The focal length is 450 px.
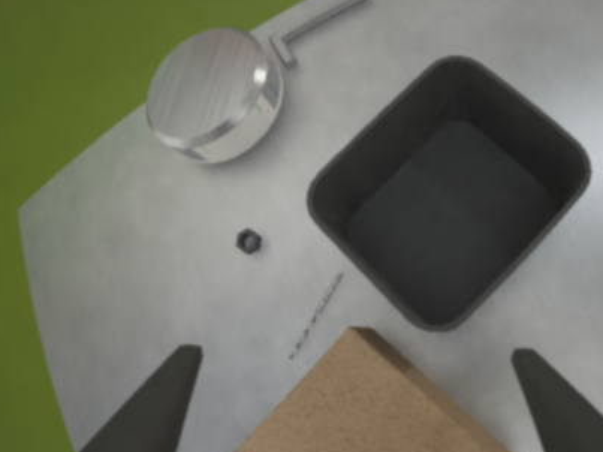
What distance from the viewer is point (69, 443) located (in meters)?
0.994

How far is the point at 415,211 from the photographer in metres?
0.229

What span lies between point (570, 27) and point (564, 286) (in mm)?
159

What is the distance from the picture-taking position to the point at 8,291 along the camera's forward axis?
3.913 feet

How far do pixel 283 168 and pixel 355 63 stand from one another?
79 millimetres

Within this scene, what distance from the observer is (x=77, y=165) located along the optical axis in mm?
329

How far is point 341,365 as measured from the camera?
17.4 cm

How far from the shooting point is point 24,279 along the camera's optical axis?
1.172 metres

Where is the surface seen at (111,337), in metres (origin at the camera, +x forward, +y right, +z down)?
(0.280, -0.129, 0.073)

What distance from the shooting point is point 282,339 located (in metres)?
0.240

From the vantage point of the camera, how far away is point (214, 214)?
0.894ft

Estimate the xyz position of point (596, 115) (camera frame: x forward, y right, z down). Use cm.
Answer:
(20.9, 16.2, -6.4)

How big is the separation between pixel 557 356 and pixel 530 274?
44mm

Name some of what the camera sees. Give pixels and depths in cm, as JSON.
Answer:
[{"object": "can", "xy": [214, 96], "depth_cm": 25.0}, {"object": "hex key", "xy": [310, 23], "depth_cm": 27.6}, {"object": "nut", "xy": [244, 237], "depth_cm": 25.9}, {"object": "bin", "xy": [448, 190], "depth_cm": 22.6}]
